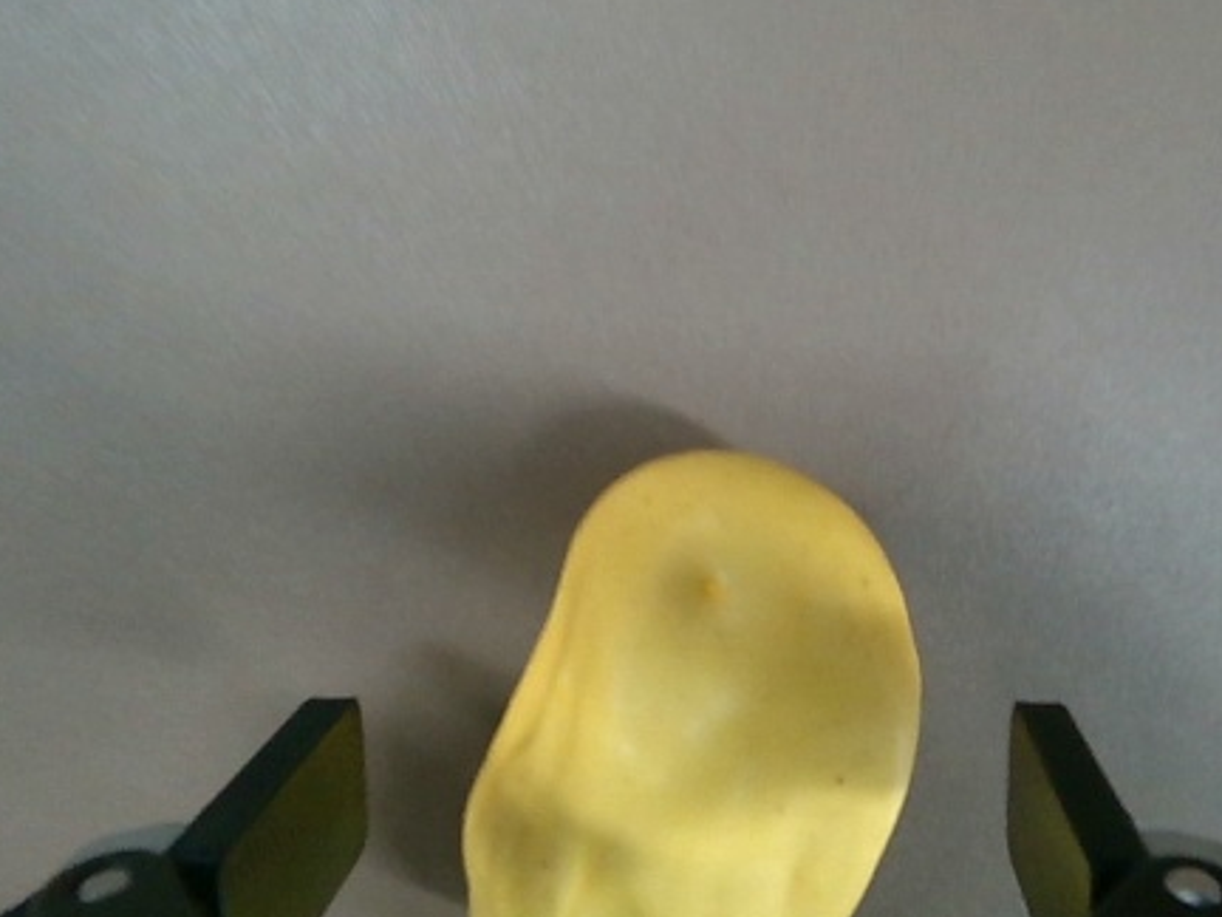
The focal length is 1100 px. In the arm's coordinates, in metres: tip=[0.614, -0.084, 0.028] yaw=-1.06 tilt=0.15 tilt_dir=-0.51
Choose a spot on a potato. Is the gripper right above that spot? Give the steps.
Potato: pixel (694, 762)
Spot straight below the gripper: (689, 774)
Gap right in the image ≈ 0.000 m
Gap up in the image ≈ 0.010 m
Image right, in the arm's axes = (cos(yaw), sin(yaw)) = (cos(-1.06), sin(-1.06)) = (0.489, -0.872)
Image up, in the arm's axes = (-sin(yaw), cos(yaw)) = (0.872, 0.489)
Move = gap right × image right + gap up × image up = 0.000 × (0.489, -0.872) + 0.010 × (0.872, 0.489) = (0.009, 0.005) m
Goal = tip + move = (0.614, -0.084) + (0.009, 0.005) = (0.623, -0.079) m
Length of the move = √(0.009² + 0.005²) = 0.010 m
Lined up (within 0.02 m)? 0.010 < 0.02, so yes
